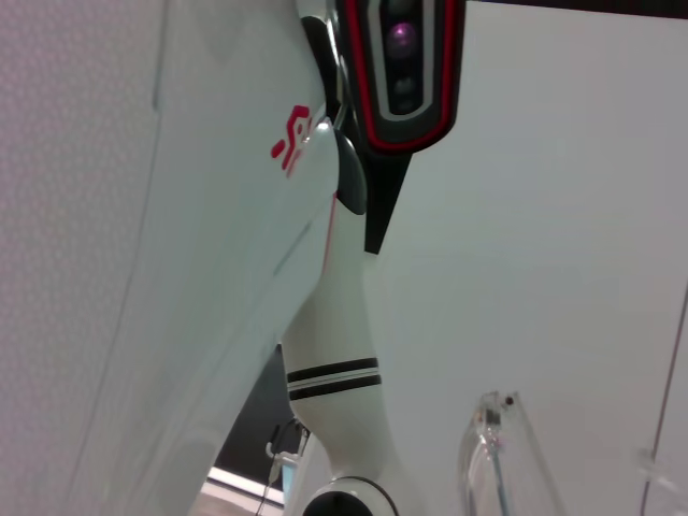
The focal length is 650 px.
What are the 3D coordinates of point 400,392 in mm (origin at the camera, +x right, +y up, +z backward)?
(56, -153, -751)

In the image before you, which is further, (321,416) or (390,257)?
(390,257)

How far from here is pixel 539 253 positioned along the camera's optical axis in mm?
776

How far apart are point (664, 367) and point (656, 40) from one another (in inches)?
16.33

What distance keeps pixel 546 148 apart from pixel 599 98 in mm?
94

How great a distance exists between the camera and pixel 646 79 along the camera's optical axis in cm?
82.0

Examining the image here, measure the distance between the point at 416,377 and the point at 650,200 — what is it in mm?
347

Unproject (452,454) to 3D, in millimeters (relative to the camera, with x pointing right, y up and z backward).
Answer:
(111, -215, -723)

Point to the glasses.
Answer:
[500,450]

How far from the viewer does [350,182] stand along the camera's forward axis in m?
0.40

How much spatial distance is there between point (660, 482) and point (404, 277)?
1.146ft

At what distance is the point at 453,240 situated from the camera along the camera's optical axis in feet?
2.61

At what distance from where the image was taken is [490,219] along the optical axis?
79.7 centimetres

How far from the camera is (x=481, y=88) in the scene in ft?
2.79

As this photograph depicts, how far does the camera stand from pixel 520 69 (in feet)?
2.79

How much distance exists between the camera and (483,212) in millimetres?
801

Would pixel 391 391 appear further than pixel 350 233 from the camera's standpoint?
Yes
